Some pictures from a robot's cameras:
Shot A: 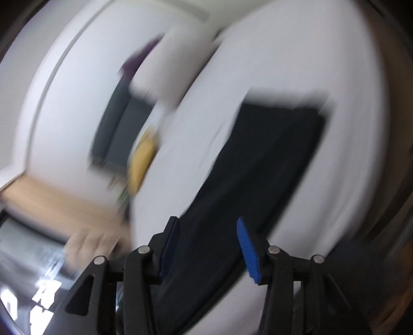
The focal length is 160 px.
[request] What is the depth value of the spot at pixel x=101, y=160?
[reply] 1896 mm
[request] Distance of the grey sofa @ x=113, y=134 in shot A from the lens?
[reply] 1865 mm
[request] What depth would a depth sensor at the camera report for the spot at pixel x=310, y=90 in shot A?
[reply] 220 mm
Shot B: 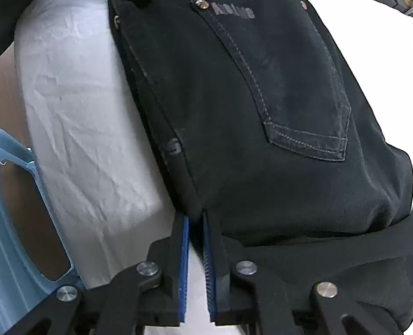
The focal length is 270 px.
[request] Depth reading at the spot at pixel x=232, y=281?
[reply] 78 mm
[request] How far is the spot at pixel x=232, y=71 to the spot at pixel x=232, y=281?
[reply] 113 mm
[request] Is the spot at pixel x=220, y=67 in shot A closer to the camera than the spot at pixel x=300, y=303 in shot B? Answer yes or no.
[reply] no
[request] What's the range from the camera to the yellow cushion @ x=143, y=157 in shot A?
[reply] 1104 mm
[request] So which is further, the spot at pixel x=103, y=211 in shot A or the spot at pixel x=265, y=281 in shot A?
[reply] the spot at pixel x=103, y=211 in shot A
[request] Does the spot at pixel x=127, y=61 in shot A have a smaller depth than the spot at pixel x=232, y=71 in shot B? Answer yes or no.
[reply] no
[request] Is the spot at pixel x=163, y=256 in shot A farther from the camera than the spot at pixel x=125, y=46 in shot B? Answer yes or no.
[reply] no
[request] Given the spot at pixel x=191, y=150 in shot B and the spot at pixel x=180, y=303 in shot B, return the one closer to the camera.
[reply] the spot at pixel x=180, y=303 in shot B
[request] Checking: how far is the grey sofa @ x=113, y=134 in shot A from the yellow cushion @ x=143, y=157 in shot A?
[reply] 1213 mm
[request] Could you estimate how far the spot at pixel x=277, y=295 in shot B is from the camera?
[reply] 67 mm
